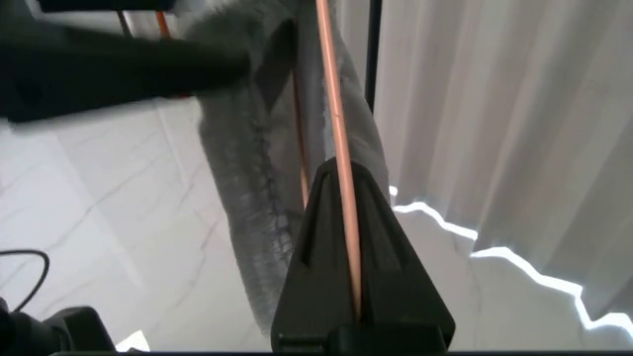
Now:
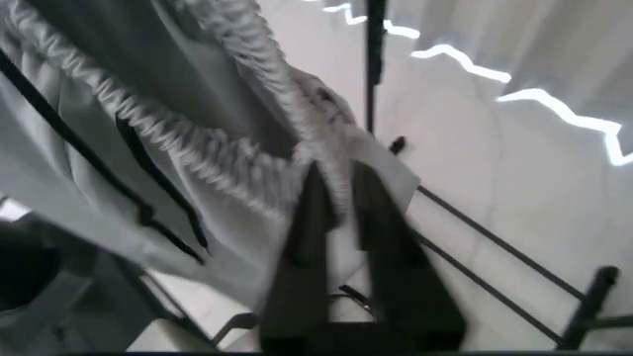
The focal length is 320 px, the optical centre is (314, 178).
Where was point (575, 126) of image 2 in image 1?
[543, 285]
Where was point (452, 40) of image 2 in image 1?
[426, 199]
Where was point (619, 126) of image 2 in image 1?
[581, 288]
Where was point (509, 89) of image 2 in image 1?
[479, 246]
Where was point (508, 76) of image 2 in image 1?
[476, 233]
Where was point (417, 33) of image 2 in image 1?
[396, 190]
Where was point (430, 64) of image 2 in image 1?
[410, 218]
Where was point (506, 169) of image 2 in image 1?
[485, 323]
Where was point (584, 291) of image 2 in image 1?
out of view
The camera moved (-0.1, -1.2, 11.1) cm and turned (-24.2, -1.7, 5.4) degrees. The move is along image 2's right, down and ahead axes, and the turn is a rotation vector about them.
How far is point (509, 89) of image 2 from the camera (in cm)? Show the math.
Same point in image 1: (479, 246)
Lens distortion: small
With the camera's turn undone = (479, 246) rotated by (24.2, 1.7, -5.4) degrees = (492, 92)
Shift in x = 492 − 509 = -17 px
Pixels from centre = 492 − 314 = 178 px
Depth = (focal length × move right − pixels from centre × move ahead) / shift = (320 × (-0.1) − 178 × 11.1) / (-17) = (-32 − 1975.8) / (-17) = -2007.8 / (-17) = 118.1 cm
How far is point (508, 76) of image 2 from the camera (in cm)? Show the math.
Same point in image 1: (476, 233)
Lens distortion: small
With the camera's turn undone = (476, 233) rotated by (24.2, 1.7, -5.4) degrees = (491, 78)
Shift in x = 491 − 508 = -17 px
Pixels from centre = 491 − 314 = 177 px
Depth = (focal length × move right − pixels from centre × move ahead) / shift = (320 × (-0.1) − 177 × 11.1) / (-17) = (-32 − 1964.7) / (-17) = -1996.7 / (-17) = 117.5 cm
